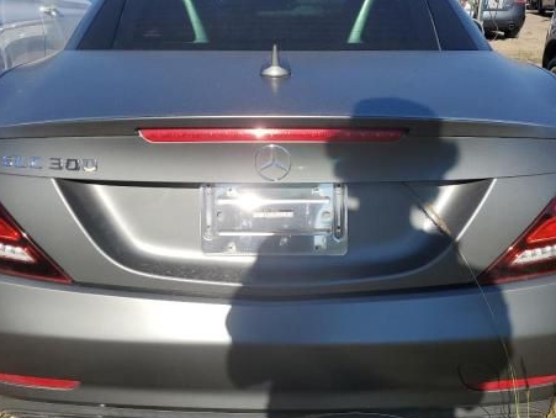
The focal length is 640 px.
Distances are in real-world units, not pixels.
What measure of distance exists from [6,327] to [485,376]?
1125mm

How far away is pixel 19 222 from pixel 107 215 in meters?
0.21

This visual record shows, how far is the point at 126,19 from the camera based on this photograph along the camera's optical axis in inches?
90.5

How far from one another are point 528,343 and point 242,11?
151 centimetres

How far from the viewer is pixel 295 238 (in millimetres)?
1471

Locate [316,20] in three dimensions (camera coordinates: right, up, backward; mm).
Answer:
(139, 686, -2318)

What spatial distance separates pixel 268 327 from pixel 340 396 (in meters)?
0.26

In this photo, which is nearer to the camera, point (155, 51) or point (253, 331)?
point (253, 331)

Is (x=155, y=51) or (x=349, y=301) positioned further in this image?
(x=155, y=51)

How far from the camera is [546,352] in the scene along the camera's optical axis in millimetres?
1513

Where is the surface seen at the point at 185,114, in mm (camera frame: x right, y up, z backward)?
(-208, 214, -1440)

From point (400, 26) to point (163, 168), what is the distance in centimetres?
125

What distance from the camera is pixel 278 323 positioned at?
1.44m

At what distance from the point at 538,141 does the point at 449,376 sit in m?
0.58

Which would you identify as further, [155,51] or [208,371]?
[155,51]

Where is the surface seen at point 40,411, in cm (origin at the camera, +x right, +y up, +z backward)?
(-60, -51, -164)

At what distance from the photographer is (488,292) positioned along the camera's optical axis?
57.6 inches

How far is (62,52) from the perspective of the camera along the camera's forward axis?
214cm

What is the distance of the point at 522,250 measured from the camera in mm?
1471

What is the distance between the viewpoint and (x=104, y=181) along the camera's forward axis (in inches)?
57.1

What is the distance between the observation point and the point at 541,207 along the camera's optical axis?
146cm
